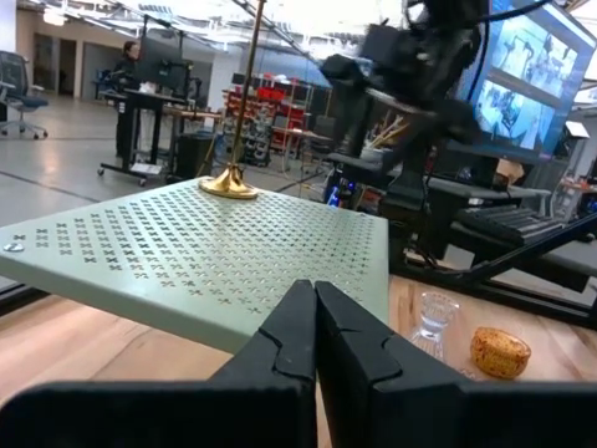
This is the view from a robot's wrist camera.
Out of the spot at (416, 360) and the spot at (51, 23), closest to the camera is the spot at (416, 360).
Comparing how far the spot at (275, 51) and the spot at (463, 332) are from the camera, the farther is the spot at (275, 51).
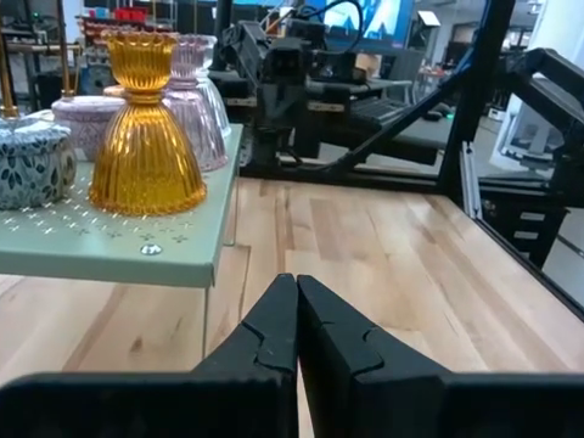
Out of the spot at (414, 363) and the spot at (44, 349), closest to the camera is the spot at (414, 363).
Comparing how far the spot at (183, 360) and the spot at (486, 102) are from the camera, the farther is the spot at (486, 102).
